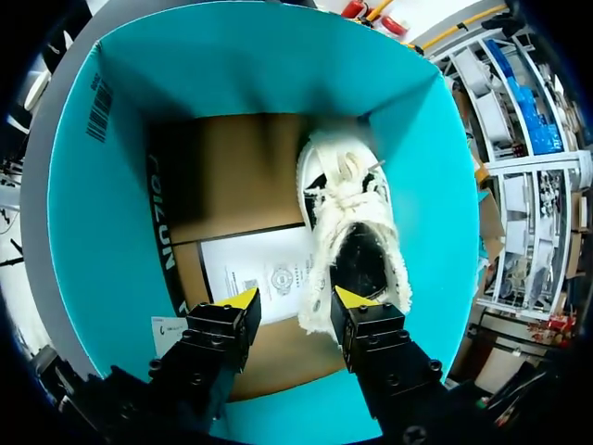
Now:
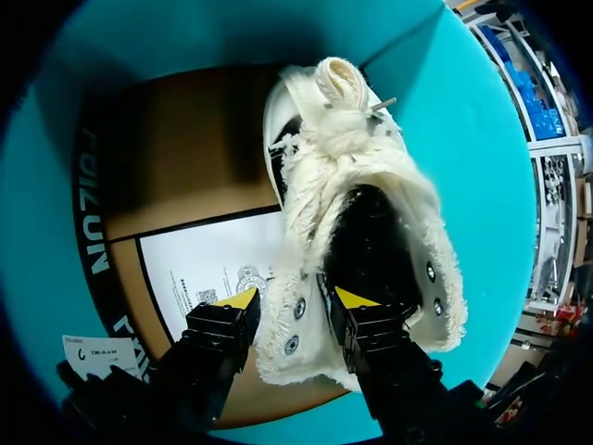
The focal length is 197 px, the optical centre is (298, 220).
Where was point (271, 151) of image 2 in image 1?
[305, 193]
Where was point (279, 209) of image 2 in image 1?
[304, 225]
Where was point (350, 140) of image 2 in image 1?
[353, 201]
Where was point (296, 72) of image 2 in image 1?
[322, 141]
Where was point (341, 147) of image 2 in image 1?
[348, 205]
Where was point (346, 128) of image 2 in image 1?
[351, 194]
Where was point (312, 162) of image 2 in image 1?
[332, 209]
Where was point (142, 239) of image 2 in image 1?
[202, 243]
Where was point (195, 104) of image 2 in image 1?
[243, 143]
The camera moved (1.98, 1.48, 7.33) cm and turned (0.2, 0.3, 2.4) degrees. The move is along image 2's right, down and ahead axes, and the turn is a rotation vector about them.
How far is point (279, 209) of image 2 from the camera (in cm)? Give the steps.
Same point in image 1: (304, 225)
Lens distortion: small
Without the rotation = (304, 225) rotated by (-0.2, -0.3, -2.4) degrees = (303, 225)
Parallax in x = 303 − 279 = 24 px
Pixels from centre = 303 − 298 = 5 px
Depth = (focal length × move right − pixels from centre × move ahead) ÷ parallax = (197 × 1.98 − 5 × 7.33) ÷ 24 = (390.06 − 36.65) ÷ 24 = 353.41 ÷ 24 = 14.7 cm
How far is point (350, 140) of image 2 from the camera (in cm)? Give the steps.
Same point in image 1: (353, 201)
Lens distortion: too large to triangulate
Depth by eye ≈ 6.9 cm
